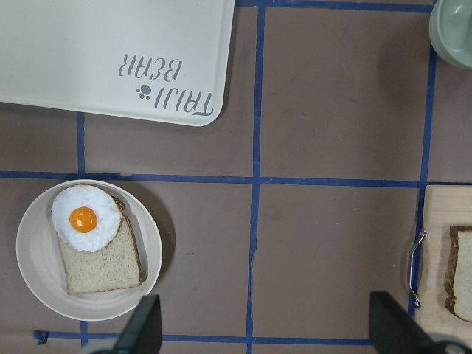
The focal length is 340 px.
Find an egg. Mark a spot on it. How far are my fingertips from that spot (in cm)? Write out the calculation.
Where the fingertips would meet: pixel (262, 300), depth ≈ 16.0 cm
Egg: pixel (85, 214), depth ≈ 46.0 cm
Ahead = object depth - fingertip depth = 46.0 - 16.0 = 30.0 cm
Right of the fingertips ≈ -21.5 cm
Down from the fingertips ≈ -0.8 cm
Straight-line distance = √(ahead² + right² + down²) = √(30.0² + (-21.5)² + (-0.8)²) = 36.9 cm
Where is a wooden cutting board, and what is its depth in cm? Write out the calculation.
Position in the image: (448, 203)
Edges: (443, 186), (443, 333)
Size in pixels = 333 - 186 = 147 px
Actual size ≈ 21.7 cm
Distance = focal length · actual size / size in pixels = 340 · 21.7 / 147 = 50.2 cm
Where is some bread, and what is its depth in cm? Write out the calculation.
Position in the image: (458, 282)
Edges: (457, 226), (457, 316)
Size in pixels = 316 - 226 = 90 px
Actual size ≈ 12.9 cm
Distance = focal length · actual size / size in pixels = 340 · 12.9 / 90 = 48.7 cm
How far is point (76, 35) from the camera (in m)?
0.460
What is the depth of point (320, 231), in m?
0.493
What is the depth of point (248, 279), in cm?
50.0
